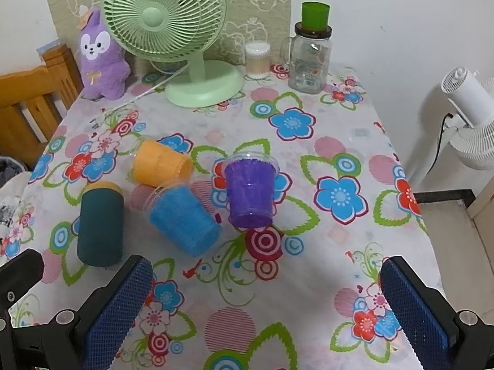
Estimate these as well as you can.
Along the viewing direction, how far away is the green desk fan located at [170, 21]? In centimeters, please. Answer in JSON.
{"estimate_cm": 34.7}
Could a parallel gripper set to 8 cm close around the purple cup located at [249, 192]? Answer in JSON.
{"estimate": true}
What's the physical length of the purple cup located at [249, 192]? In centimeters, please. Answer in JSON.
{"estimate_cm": 9.0}
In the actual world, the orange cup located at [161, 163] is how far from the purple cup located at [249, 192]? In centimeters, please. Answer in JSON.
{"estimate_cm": 13.4}
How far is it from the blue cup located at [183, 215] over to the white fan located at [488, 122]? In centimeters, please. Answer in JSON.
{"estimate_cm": 73.2}
